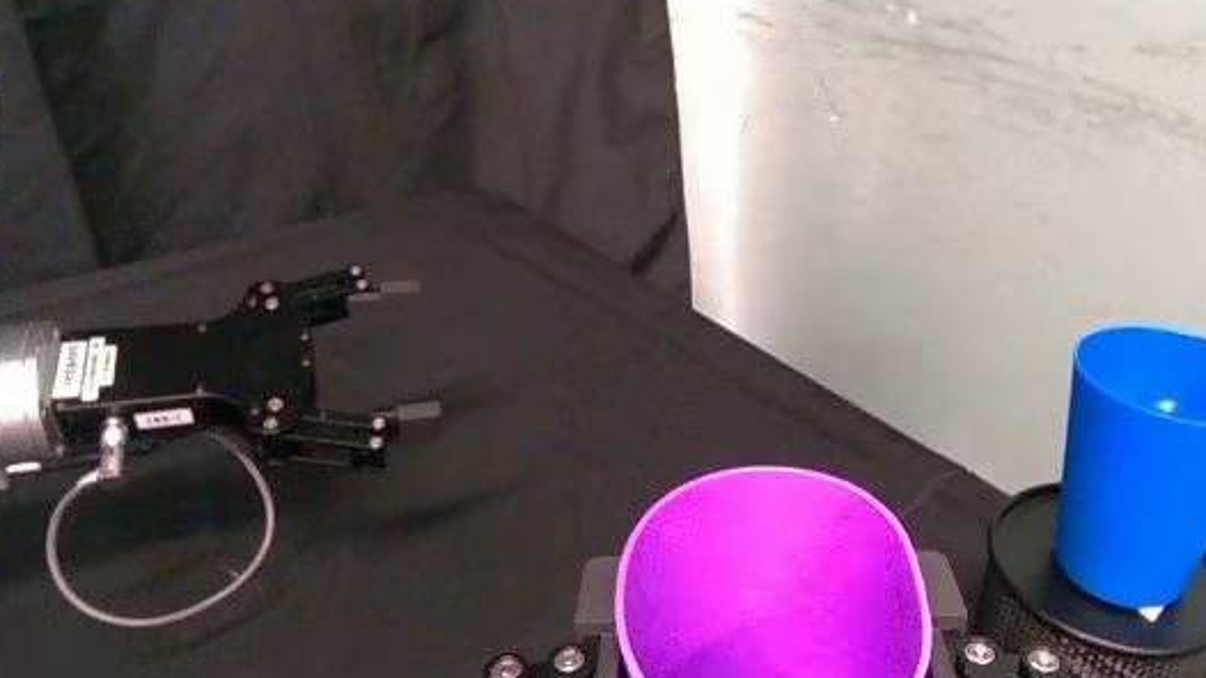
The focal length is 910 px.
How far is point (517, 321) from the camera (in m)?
0.669
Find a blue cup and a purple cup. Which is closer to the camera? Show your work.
Blue cup: pixel (1188, 452), depth ≈ 26.7 cm
Purple cup: pixel (771, 589), depth ≈ 17.0 cm
Depths: 17.0 < 26.7
Closer to the camera: purple cup
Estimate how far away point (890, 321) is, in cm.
92.7
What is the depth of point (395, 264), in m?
0.751
